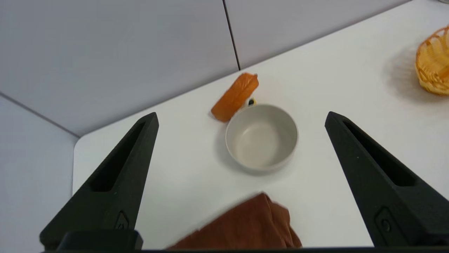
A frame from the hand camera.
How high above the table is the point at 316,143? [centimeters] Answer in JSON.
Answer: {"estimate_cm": 0.0}
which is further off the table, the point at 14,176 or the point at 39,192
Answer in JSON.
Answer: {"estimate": "point at 14,176"}
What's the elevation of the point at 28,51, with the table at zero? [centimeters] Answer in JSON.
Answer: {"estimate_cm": 20.5}
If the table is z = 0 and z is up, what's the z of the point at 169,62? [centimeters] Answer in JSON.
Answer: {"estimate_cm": 8.8}
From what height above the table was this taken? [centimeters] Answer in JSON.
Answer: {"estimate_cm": 37.8}
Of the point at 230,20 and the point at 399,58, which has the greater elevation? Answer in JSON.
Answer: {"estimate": "point at 230,20"}
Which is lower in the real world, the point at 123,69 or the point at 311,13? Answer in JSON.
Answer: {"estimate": "point at 311,13"}
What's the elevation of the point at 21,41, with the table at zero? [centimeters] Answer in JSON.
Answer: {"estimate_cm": 22.1}
